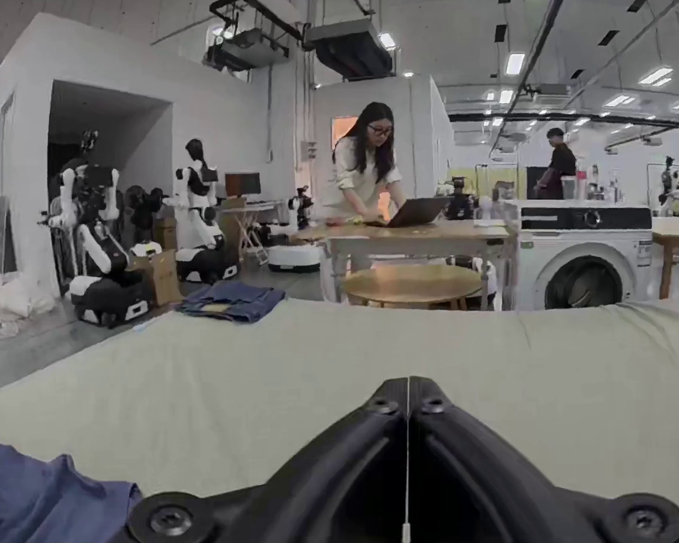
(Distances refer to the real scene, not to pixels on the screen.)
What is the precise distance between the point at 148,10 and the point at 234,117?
134.35 inches

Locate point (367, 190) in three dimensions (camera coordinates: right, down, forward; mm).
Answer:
(155, -461, 1905)

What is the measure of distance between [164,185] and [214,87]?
6.100 ft

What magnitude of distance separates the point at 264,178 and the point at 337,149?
15.021 ft

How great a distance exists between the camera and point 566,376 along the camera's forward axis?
1.655 feet

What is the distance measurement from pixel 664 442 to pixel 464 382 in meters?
0.348

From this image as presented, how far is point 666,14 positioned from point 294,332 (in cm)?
755.0

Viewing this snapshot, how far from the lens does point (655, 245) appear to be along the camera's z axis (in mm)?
960

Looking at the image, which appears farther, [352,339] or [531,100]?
[531,100]

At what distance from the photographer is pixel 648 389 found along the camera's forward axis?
390mm

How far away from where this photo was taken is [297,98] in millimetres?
5739

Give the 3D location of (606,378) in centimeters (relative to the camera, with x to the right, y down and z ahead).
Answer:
(45.6, 20.9, 46.1)

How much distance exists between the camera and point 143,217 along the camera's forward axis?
3.989 m

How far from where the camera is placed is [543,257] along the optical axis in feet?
3.719

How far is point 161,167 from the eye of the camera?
444.3 centimetres

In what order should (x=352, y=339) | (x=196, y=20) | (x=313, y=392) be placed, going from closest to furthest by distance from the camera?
(x=313, y=392), (x=352, y=339), (x=196, y=20)

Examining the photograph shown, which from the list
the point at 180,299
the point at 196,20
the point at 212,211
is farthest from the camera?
the point at 196,20

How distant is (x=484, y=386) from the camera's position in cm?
53.5

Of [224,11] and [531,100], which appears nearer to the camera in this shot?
[224,11]

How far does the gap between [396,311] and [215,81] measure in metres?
5.582

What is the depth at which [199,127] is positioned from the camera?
15.590 ft

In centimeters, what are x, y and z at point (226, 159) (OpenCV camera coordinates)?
(-193.6, -179.3, 532.9)

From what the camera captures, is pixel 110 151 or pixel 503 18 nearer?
pixel 110 151
